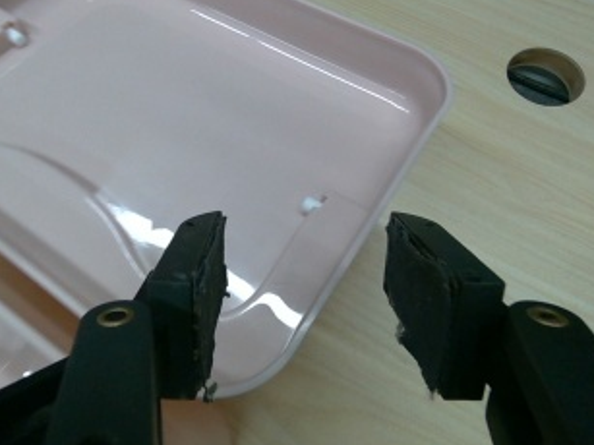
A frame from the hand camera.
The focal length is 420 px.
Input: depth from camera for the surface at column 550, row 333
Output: 6.6 cm
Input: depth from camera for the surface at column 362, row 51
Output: 18.3 cm
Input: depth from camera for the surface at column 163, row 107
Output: 18.2 cm
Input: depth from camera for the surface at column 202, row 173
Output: 16.7 cm
